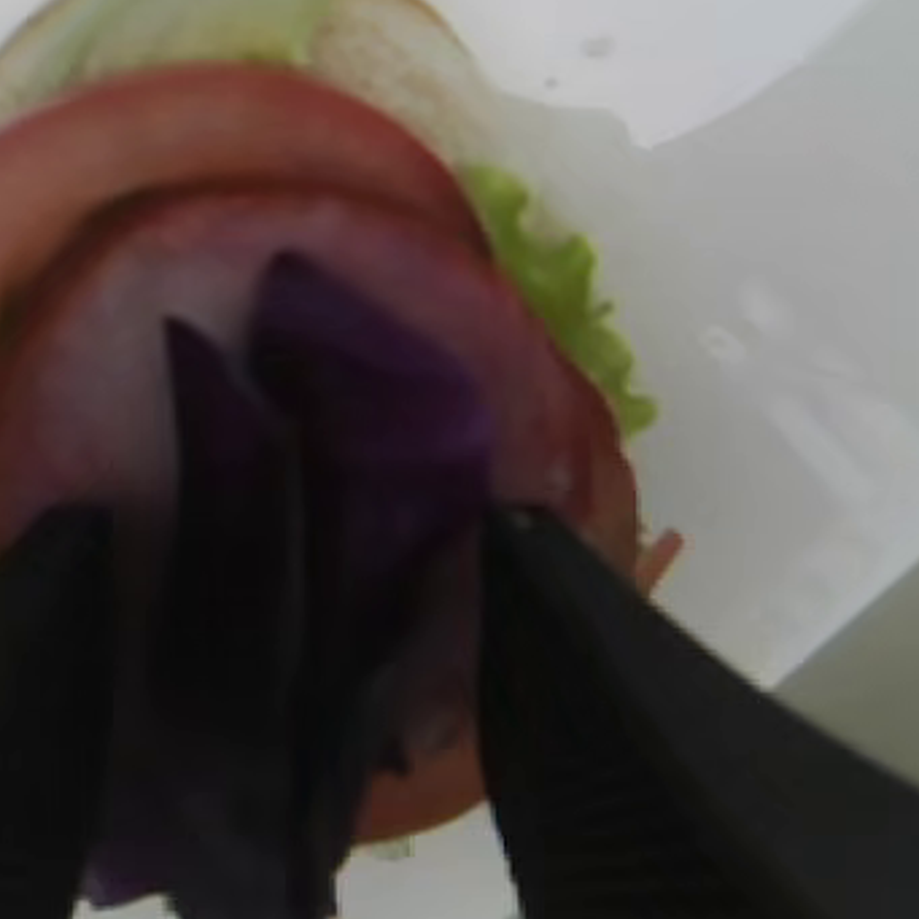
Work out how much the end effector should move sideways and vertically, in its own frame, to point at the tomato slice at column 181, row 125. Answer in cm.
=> left by 1.0 centimeters / up by 4.2 centimeters
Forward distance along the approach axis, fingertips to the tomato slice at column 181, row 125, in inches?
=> ~0.5 inches
